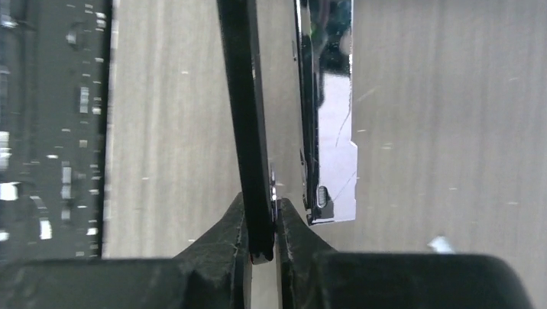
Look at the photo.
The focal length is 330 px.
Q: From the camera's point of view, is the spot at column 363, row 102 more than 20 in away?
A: no
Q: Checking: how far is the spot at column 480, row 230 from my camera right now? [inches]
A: It's roughly 10.0 in from the lens.
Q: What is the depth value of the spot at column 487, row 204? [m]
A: 0.255 m.
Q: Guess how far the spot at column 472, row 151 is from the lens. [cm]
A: Around 25.2 cm.
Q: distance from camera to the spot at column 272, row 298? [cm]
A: Around 23.6 cm.
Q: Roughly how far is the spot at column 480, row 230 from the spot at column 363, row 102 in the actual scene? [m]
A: I'd say 0.138 m.
